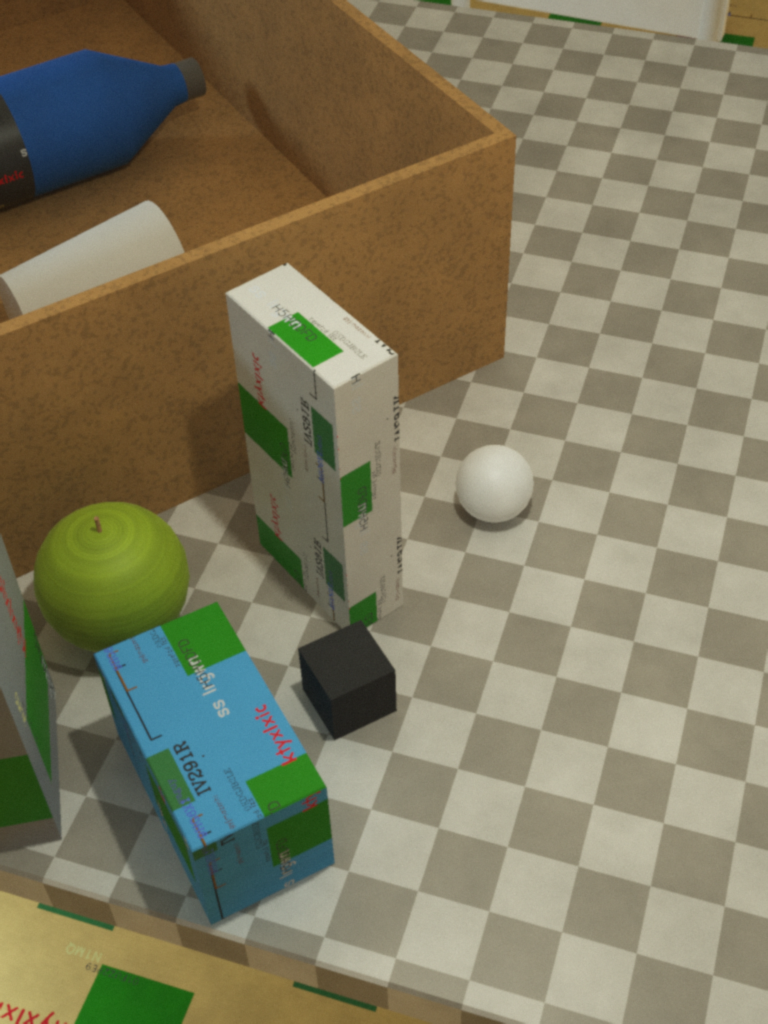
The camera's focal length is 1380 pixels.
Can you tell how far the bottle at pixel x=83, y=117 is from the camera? 999 mm
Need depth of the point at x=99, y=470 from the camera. 782 mm
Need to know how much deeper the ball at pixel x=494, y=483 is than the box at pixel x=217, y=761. 157 mm
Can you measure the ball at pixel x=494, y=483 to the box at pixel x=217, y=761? 247 mm
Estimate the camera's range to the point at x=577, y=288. 965 mm
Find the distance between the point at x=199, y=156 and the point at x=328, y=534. 477 mm
